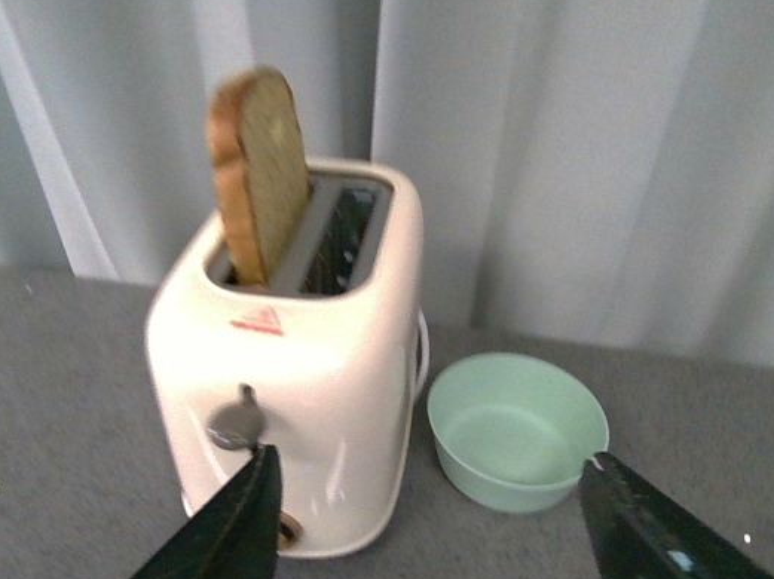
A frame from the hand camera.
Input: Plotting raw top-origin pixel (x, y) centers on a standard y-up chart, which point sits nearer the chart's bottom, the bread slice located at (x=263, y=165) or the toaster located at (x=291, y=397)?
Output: the bread slice
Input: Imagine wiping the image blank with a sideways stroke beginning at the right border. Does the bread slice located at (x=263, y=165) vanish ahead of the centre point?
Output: no
